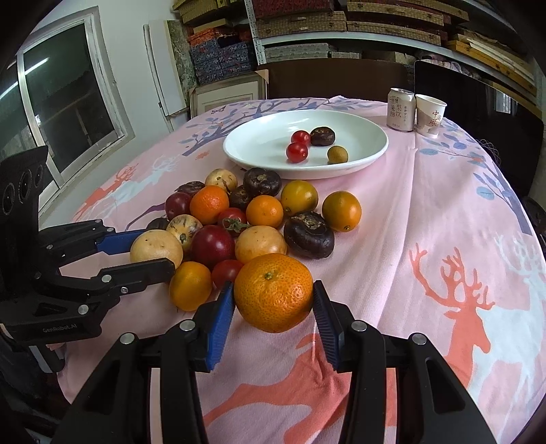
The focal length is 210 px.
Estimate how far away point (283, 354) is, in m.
0.124
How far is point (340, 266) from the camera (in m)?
0.165
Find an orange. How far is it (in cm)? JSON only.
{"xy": [273, 286], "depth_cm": 10.3}
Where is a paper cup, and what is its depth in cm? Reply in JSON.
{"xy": [431, 108], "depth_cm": 27.0}
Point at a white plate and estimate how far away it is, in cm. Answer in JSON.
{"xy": [260, 141], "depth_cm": 35.0}
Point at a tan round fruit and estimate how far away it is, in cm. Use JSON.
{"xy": [154, 244], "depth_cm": 13.4}
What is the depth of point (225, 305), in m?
0.098
